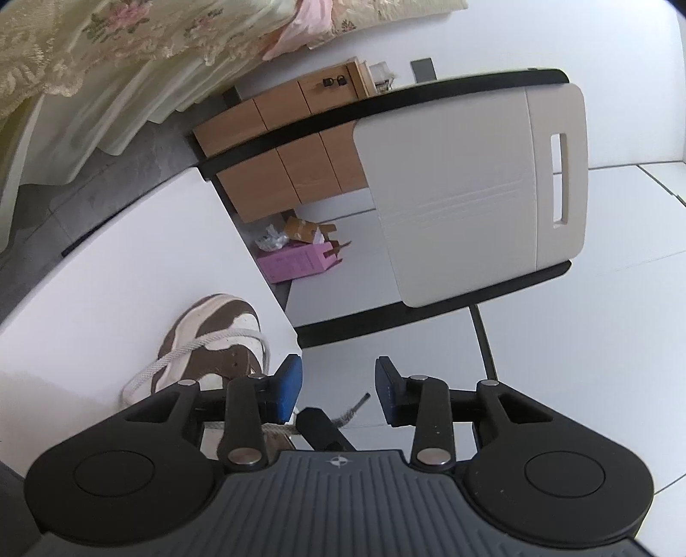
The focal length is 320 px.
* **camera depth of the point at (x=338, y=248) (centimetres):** 133.0
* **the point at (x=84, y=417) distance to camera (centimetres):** 15.3
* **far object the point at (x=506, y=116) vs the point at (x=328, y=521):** point at (x=506, y=116)
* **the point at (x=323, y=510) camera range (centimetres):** 4.6
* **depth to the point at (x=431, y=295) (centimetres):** 48.5
